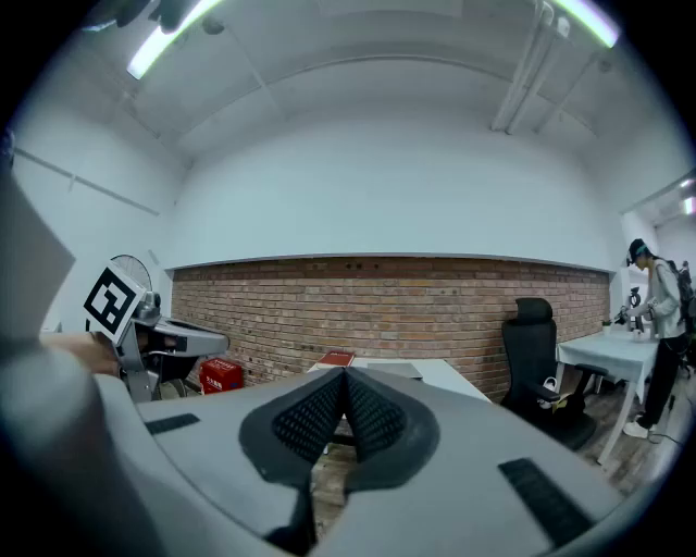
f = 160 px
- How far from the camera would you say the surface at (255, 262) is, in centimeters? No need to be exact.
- 123 centimeters
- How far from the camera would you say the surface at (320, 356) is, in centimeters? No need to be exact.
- 105 centimeters
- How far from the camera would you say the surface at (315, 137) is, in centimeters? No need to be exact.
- 111 centimeters
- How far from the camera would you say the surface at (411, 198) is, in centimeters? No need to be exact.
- 93 centimeters
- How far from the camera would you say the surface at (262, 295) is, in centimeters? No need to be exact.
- 118 centimeters
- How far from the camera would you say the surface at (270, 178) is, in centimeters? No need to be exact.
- 114 centimeters
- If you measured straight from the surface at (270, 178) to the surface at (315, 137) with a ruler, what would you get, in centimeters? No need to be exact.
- 52 centimeters
